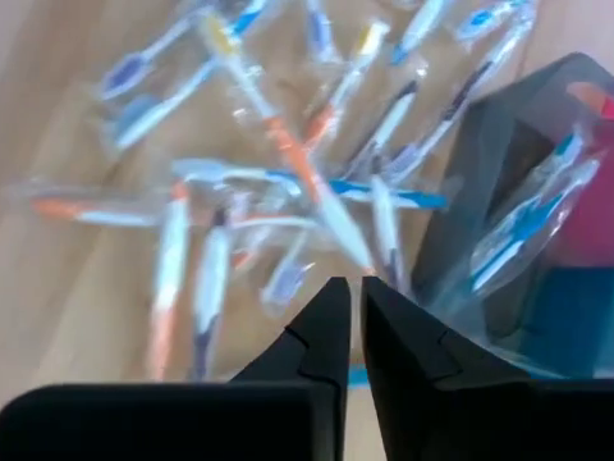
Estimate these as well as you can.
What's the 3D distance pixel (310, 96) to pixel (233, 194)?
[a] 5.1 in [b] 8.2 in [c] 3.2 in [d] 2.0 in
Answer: c
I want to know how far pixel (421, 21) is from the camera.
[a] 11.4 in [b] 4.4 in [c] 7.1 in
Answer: a
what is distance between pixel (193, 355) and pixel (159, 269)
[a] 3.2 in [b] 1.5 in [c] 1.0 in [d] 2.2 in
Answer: d
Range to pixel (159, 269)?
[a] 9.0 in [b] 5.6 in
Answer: a
